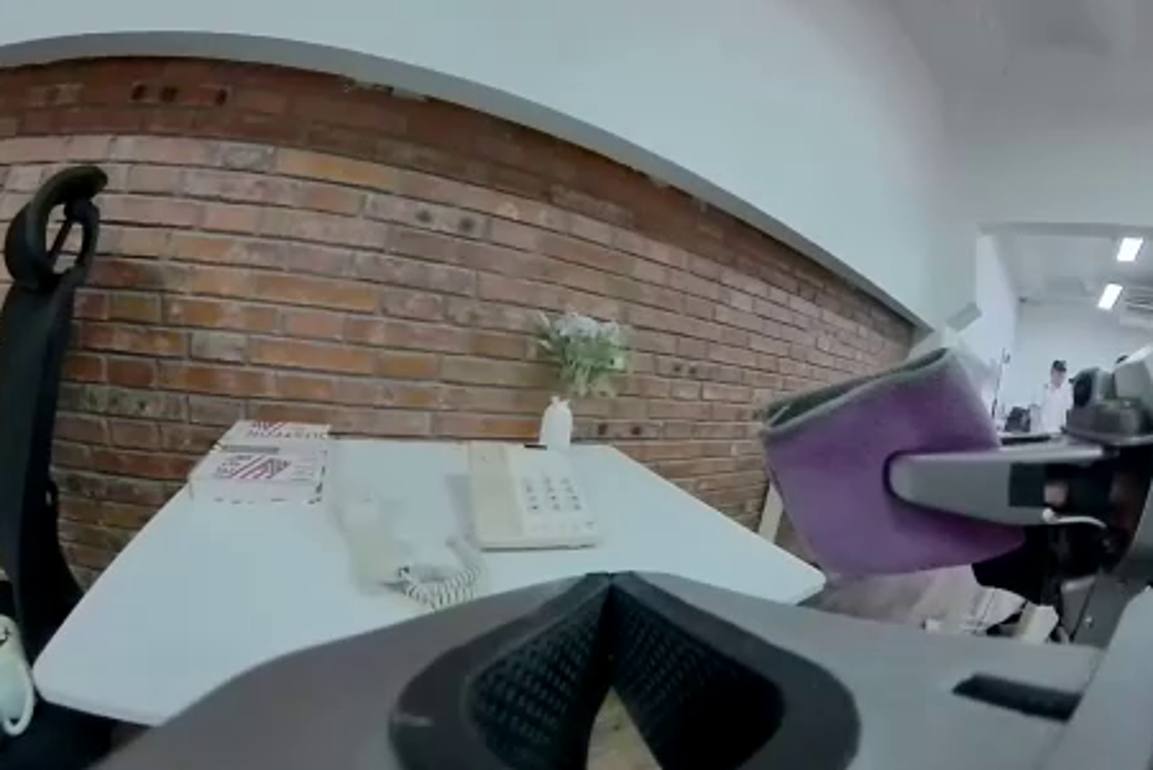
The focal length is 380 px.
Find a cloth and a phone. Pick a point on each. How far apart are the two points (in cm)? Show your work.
Cloth: at (878, 479), depth ≈ 17.7 cm
Phone: at (530, 495), depth ≈ 49.9 cm
Difference across the image ≈ 26.1 cm
Depth difference = 49.9 - 17.7 = 32.2 cm
Total distance = √(difference across the image² + depth difference²) = √(26.1² + 32.2²) = 41.4 cm
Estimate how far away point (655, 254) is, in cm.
96.4
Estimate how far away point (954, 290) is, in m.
1.984
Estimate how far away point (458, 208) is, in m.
0.710
